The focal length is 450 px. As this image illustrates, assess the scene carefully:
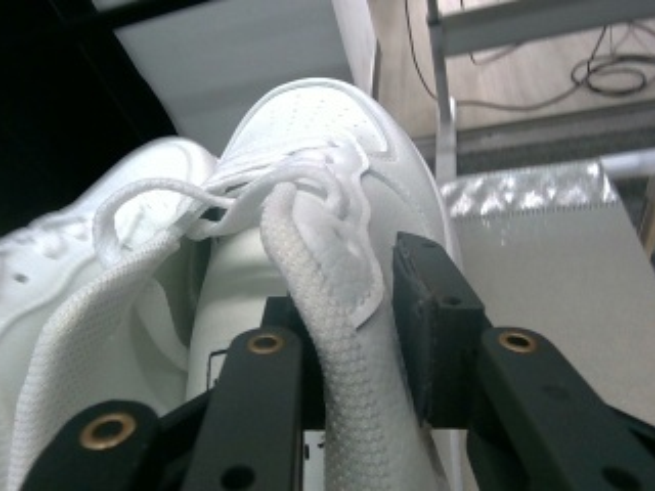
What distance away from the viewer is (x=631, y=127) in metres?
1.388

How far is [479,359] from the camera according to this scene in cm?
7.0

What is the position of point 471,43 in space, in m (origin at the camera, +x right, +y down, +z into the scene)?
(0.460, -0.643, 1.412)

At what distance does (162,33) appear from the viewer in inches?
57.94

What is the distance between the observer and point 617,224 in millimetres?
194

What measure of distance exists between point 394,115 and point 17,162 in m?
1.304

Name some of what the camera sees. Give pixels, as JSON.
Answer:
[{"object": "loose laces", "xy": [201, 201]}]

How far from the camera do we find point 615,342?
0.163 m

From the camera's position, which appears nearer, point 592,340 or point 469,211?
point 592,340

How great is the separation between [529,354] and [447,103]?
1.641 meters

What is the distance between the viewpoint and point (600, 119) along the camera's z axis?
145.0 cm

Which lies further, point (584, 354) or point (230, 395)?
point (584, 354)

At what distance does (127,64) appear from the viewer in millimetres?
1526

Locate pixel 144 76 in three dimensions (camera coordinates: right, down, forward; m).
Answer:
(-0.662, -0.611, 1.599)

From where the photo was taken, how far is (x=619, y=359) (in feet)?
0.521

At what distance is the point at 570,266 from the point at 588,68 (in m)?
1.824

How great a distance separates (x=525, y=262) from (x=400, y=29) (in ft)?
7.984
